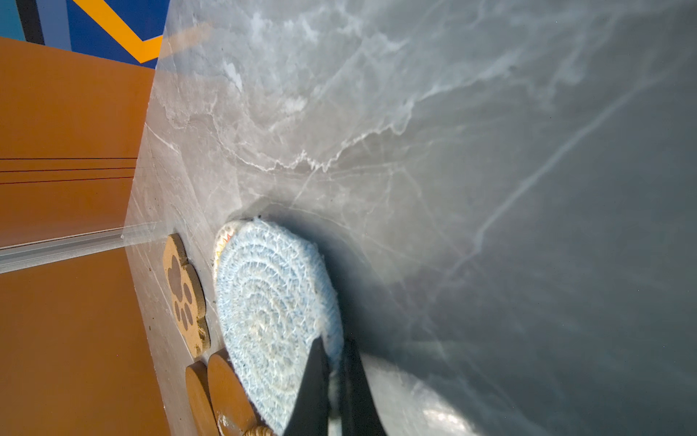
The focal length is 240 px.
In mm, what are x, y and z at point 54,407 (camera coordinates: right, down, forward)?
(-604, 390, 517)

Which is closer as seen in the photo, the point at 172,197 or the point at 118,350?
the point at 172,197

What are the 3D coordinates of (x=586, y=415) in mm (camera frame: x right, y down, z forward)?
(54, 42, 54)

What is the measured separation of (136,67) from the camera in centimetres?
25.7

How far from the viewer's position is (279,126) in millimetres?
114

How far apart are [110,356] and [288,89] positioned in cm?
80.9

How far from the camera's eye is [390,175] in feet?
0.257

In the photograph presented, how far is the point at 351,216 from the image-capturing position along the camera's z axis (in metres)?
0.092

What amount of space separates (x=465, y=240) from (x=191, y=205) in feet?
0.737

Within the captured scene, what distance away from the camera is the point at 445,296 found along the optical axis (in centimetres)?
7.2

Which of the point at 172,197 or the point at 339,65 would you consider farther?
the point at 172,197

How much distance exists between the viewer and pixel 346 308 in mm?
102

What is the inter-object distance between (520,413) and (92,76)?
1.300 ft

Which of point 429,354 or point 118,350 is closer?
point 429,354

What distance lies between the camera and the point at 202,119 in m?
0.172

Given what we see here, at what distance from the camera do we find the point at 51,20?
194mm

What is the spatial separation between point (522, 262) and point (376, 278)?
4.4 cm

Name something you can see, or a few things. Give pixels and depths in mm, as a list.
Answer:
- pale blue-grey woven coaster (271,309): 116 mm
